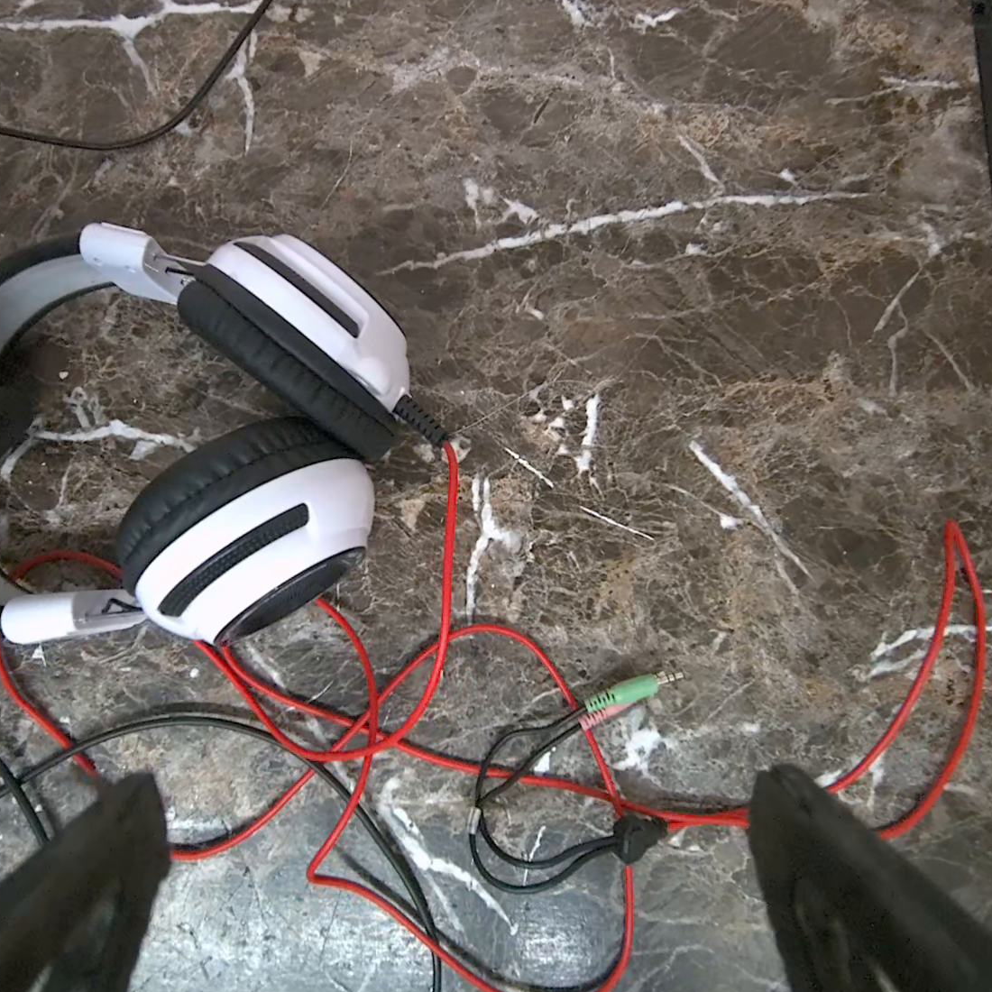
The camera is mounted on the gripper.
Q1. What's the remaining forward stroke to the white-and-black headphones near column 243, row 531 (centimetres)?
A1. 10.7 cm.

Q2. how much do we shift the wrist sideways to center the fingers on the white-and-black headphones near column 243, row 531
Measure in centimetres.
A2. Left by 7.0 cm.

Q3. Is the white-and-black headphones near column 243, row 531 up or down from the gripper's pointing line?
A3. Down.

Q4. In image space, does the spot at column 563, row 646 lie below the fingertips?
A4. No.

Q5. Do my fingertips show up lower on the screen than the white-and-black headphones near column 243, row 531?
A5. Yes.

